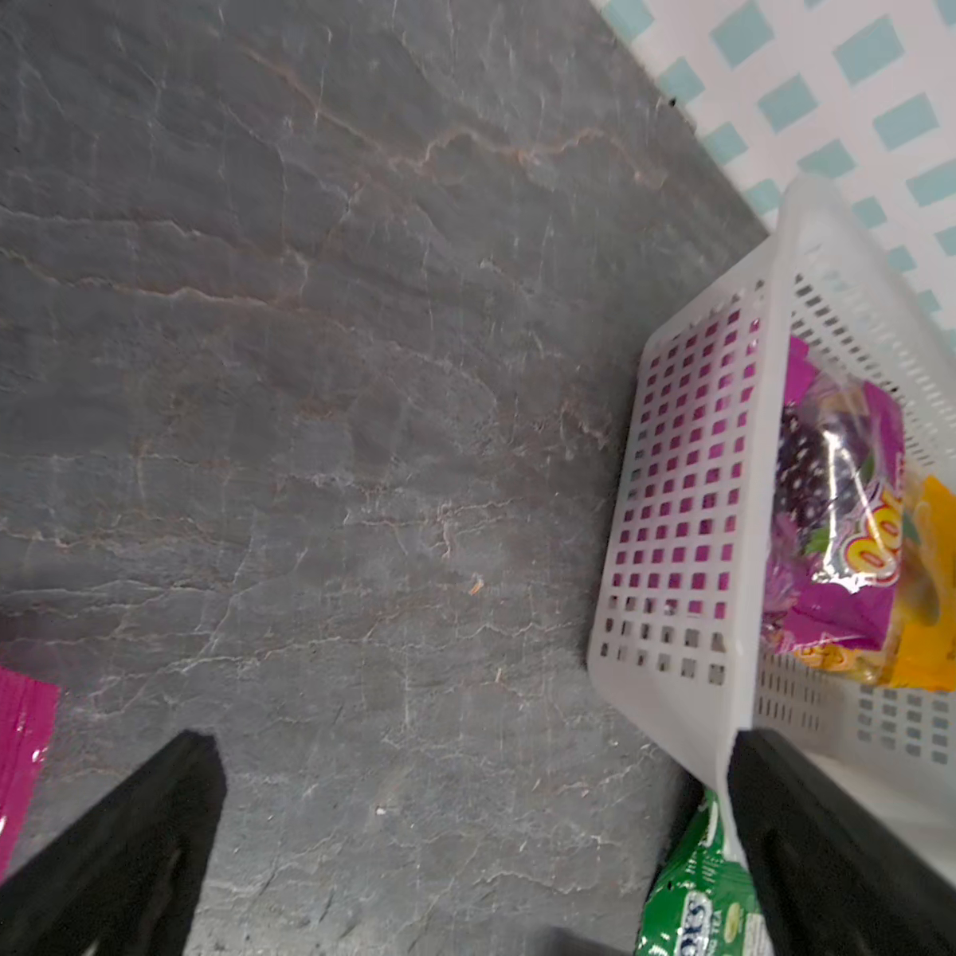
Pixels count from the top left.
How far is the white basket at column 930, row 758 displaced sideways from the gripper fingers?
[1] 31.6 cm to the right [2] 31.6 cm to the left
1
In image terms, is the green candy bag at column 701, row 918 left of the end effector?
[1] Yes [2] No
2
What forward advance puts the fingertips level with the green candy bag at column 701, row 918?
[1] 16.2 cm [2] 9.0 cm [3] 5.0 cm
2
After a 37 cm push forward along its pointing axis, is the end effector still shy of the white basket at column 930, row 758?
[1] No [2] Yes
1
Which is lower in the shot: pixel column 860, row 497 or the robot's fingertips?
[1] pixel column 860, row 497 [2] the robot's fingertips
2
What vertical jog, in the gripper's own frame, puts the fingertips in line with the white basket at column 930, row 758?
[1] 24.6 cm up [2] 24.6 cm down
2
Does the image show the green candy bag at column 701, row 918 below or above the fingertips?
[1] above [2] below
2
